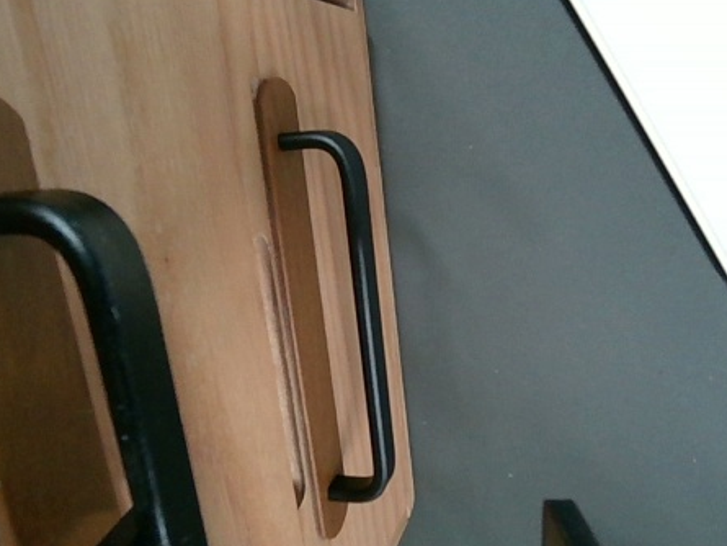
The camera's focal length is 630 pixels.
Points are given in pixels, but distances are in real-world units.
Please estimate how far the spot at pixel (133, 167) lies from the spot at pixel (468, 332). The segment joining the spot at pixel (133, 167) and the spot at pixel (468, 332) has a length of 264 mm.
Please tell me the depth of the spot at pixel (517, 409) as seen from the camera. Relative to the camera, the spot at pixel (517, 409) sits at a depth of 401 mm.
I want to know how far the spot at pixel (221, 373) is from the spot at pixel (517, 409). The segment joining the spot at pixel (221, 373) and the spot at pixel (517, 409) has a length of 242 mm.
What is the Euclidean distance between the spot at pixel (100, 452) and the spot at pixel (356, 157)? Between the spot at pixel (100, 452) and the spot at pixel (356, 157), the distance is 147 mm.
